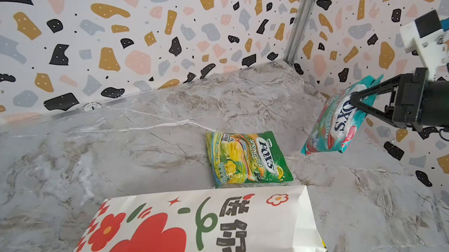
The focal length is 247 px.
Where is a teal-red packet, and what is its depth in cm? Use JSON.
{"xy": [331, 129], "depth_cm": 42.3}
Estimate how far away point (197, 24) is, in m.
0.592
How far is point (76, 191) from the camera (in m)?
0.418
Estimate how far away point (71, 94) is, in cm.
52.5
